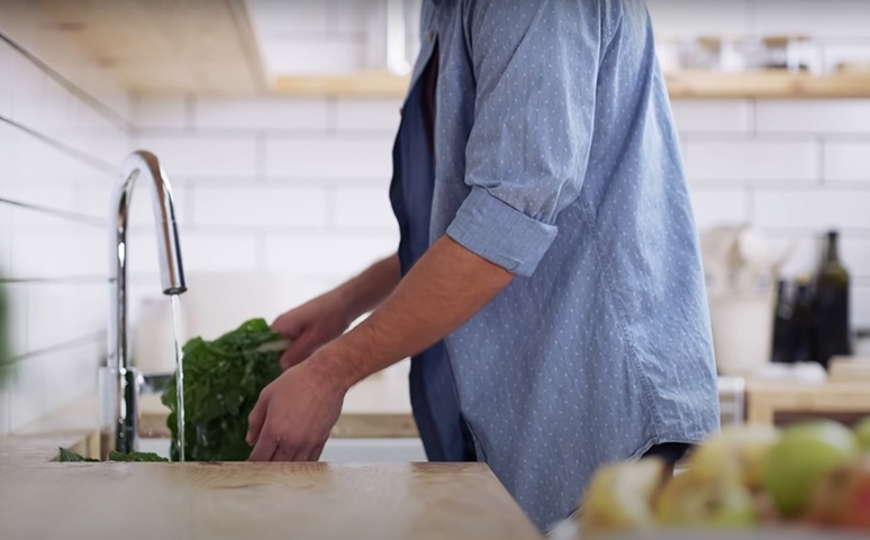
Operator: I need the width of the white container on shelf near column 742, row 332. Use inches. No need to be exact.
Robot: I'd put it at 6 inches.
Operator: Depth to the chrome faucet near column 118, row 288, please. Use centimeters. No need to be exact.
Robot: It's 192 centimeters away.
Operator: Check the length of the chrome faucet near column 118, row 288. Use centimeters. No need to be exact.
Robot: Somewhere around 38 centimeters.
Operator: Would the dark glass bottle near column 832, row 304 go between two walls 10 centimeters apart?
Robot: Yes
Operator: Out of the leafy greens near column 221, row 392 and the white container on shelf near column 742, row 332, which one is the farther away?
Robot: Farther: the white container on shelf
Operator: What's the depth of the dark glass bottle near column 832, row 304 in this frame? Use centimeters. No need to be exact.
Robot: I'd say 302 centimeters.
